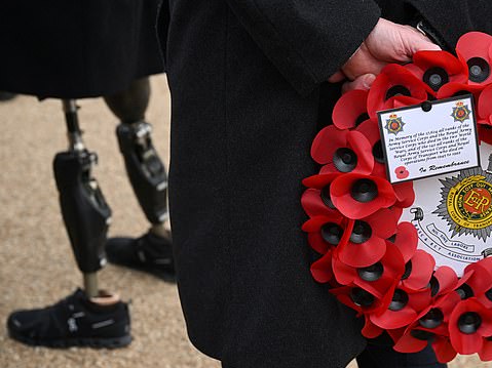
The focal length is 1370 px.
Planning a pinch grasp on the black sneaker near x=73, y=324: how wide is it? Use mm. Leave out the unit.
122

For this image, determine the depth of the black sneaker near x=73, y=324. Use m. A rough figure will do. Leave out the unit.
2.89

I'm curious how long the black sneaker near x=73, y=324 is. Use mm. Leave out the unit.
259

